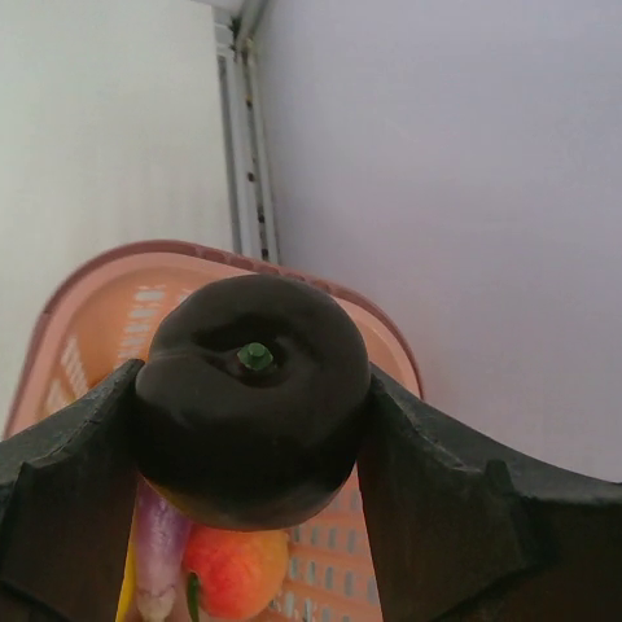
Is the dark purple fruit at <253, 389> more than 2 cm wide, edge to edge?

yes

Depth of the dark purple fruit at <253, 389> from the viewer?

Approximately 11.2 cm.

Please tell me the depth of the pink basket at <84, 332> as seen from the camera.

The depth is 25.4 cm.

